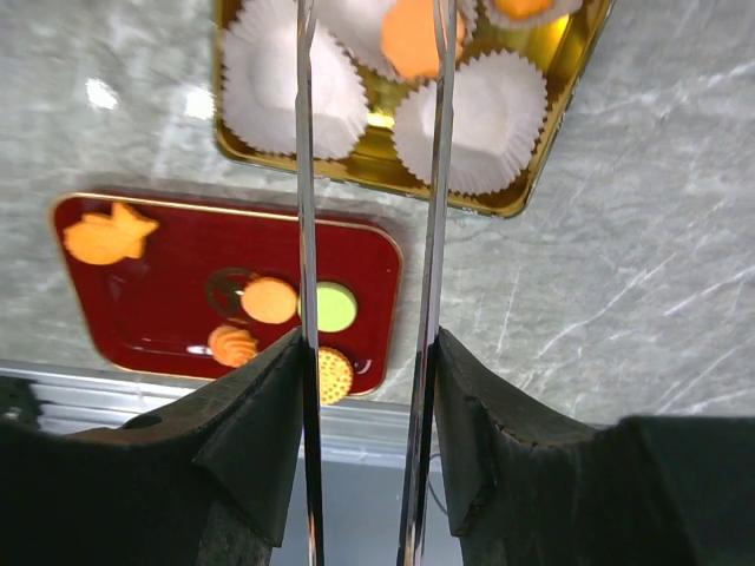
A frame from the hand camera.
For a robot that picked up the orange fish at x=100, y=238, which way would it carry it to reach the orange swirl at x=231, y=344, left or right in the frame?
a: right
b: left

a: right

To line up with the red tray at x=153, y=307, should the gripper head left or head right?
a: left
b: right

a: left

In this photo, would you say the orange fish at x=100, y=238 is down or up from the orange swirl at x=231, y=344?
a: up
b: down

a: up

